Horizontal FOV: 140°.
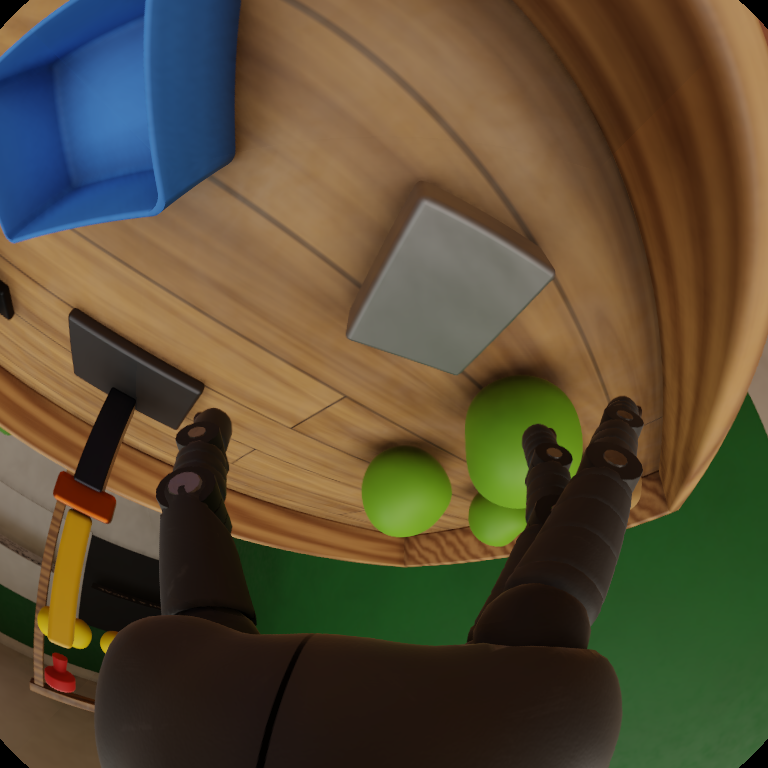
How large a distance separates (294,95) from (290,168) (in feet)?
0.155

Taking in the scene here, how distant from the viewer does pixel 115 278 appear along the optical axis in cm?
20.8

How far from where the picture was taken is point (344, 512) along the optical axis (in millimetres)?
802

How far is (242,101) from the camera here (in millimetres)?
114

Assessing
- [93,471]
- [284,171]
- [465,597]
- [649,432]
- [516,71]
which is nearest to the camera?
[516,71]

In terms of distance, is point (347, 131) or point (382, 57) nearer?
point (382, 57)

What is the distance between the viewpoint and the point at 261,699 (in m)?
0.018

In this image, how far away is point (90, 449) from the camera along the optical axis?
271mm

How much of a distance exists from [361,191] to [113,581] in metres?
4.250

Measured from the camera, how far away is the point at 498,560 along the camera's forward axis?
1.075 m

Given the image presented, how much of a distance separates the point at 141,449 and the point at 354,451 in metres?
0.529

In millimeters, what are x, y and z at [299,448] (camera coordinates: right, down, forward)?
(-130, 100, 468)

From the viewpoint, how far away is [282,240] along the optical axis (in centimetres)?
19.5

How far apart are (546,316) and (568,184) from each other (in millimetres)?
116

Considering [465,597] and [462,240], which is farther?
[465,597]

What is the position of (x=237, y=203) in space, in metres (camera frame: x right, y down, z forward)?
(-0.097, -0.120, 0.170)

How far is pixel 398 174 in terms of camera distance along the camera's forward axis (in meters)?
0.157

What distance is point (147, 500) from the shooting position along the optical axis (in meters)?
0.537

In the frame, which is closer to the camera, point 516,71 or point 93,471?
point 516,71

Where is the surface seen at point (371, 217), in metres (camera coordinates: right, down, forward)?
(-0.008, -0.106, 0.182)

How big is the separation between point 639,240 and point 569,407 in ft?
0.521

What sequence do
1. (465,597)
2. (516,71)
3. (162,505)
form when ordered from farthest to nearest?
(465,597) → (516,71) → (162,505)

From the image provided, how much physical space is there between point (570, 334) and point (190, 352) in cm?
38.1
